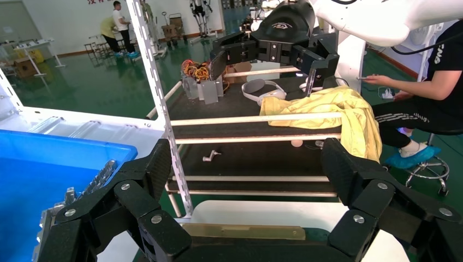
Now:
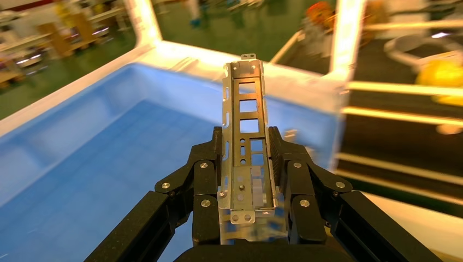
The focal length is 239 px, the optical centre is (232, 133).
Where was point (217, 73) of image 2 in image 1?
[75, 129]
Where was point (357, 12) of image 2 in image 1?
[156, 81]
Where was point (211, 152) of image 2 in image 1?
moved
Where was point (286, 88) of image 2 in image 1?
[126, 132]
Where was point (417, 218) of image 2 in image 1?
[243, 207]
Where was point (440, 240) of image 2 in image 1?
[254, 217]
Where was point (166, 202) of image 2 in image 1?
on the gripper
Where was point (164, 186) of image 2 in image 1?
on the gripper
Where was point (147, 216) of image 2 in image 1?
on the gripper
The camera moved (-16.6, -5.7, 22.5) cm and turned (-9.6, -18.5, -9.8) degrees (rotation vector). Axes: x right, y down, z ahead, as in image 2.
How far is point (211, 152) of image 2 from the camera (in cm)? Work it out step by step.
Match in image 1: it moved, so can't triangulate
Depth ~ 13.3 cm
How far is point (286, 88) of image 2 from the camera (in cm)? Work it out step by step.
Match in image 1: (126, 132)
Lens distortion: small
Corrected for the turn = (126, 132) rotated by (9.6, 18.5, 9.8) degrees = (213, 82)
Shift in x = 213 - 286 = -73 px
Pixels from centre = 213 - 232 = -19 px
Depth = (focal length * move right - pixels from centre * move ahead) / shift = (239 * (-16.6) - (-19) * 22.5) / (-73) = (-3967.4 - (-427.5)) / (-73) = -3539.9 / (-73) = 48.5 cm
